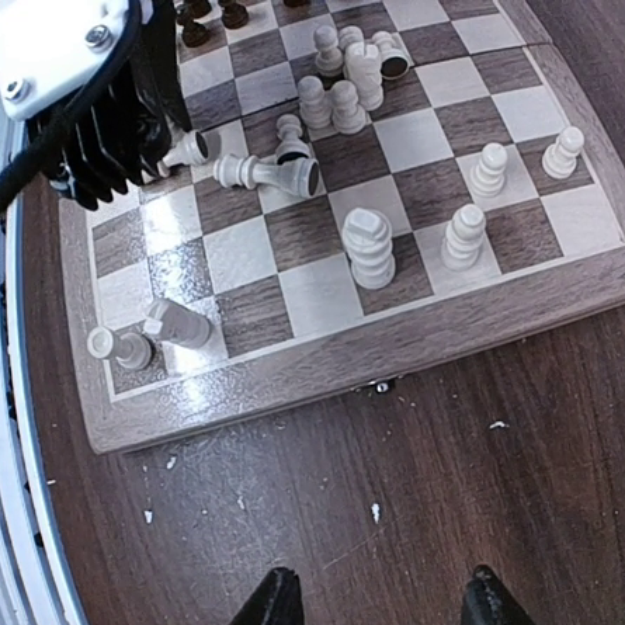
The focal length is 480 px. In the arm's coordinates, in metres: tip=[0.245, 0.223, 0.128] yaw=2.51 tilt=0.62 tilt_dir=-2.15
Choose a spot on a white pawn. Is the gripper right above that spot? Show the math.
White pawn: at (559, 158)
Spot straight below the gripper: (389, 506)
Error right in the image ≈ 0.080 m
Error up in the image ≈ 0.149 m
Image right, in the arm's axes = (cos(yaw), sin(yaw)) = (cos(2.51), sin(2.51)) = (-0.807, 0.590)
Image up, in the arm's axes = (-sin(yaw), cos(yaw)) = (-0.590, -0.807)
Move = error right × image right + error up × image up = 0.080 × (-0.807, 0.590) + 0.149 × (-0.590, -0.807) = (-0.152, -0.073) m
Goal = tip + move = (0.245, 0.223) + (-0.152, -0.073) = (0.093, 0.150) m
Length of the move = √((-0.152)² + (-0.073)²) = 0.169 m
Lined up (within 0.02 m)? 0.169 ≥ 0.02, so no
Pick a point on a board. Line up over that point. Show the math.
Board: at (254, 259)
Spot straight below the gripper: (389, 506)
Error right in the image ≈ -0.057 m
Error up in the image ≈ 0.110 m
Image right, in the arm's axes = (cos(yaw), sin(yaw)) = (cos(2.51), sin(2.51)) = (-0.807, 0.590)
Image up, in the arm's axes = (-sin(yaw), cos(yaw)) = (-0.590, -0.807)
Move = error right × image right + error up × image up = -0.057 × (-0.807, 0.590) + 0.110 × (-0.590, -0.807) = (-0.019, -0.122) m
Goal = tip + move = (0.245, 0.223) + (-0.019, -0.122) = (0.226, 0.101) m
Length of the move = √((-0.019)² + (-0.122)²) = 0.123 m
Lined up to begin with (within 0.02 m)? 0.123 ≥ 0.02, so no
